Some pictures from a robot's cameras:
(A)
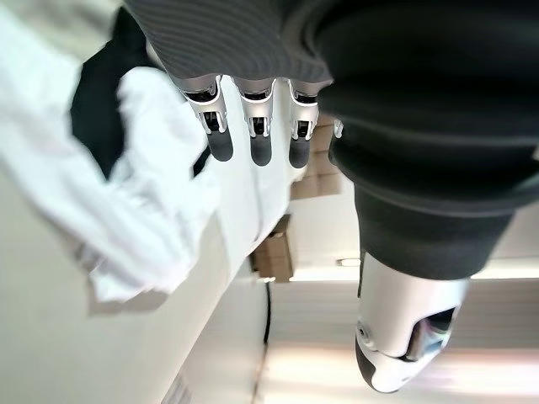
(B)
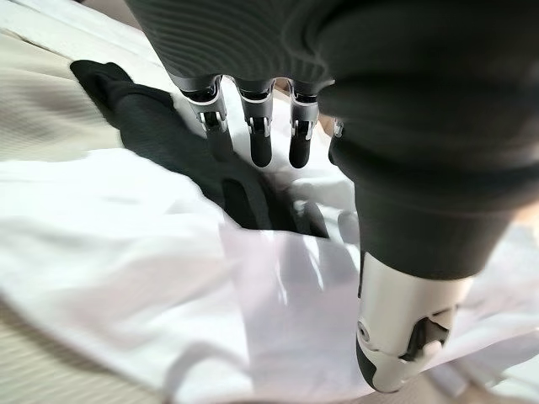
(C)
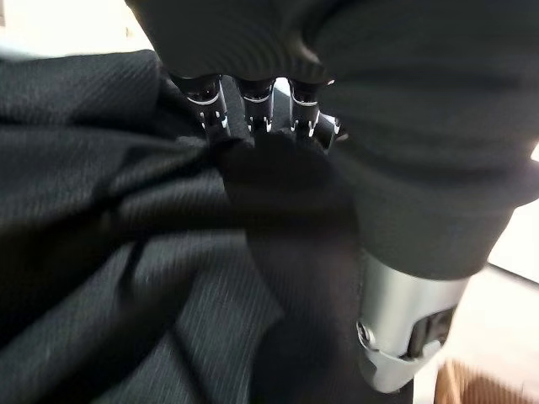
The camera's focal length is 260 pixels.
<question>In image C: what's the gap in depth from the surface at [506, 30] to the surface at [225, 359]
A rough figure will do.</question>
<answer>Approximately 5 cm.</answer>
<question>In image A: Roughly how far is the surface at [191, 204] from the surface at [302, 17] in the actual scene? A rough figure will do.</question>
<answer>Around 43 cm, point to point.</answer>
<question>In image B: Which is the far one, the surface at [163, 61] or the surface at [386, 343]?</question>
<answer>I'd go with the surface at [163, 61].</answer>
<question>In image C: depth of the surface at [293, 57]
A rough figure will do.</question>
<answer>It's about 6 cm away.</answer>
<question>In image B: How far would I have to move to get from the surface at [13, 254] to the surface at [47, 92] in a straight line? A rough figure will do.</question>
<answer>18 cm or so.</answer>
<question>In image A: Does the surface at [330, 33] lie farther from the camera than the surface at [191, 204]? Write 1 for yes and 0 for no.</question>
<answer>0</answer>
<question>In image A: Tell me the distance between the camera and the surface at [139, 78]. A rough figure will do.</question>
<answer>I'd estimate 35 cm.</answer>
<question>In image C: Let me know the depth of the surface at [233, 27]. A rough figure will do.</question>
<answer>I'd estimate 6 cm.</answer>
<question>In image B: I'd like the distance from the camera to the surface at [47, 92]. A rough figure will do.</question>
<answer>Its depth is about 19 cm.</answer>
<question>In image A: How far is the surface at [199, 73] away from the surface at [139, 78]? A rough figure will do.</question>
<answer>My estimate is 34 cm.</answer>
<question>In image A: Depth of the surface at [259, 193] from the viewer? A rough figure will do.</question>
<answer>102 cm from the camera.</answer>
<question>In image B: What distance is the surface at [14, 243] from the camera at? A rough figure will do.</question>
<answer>It's about 8 cm away.</answer>
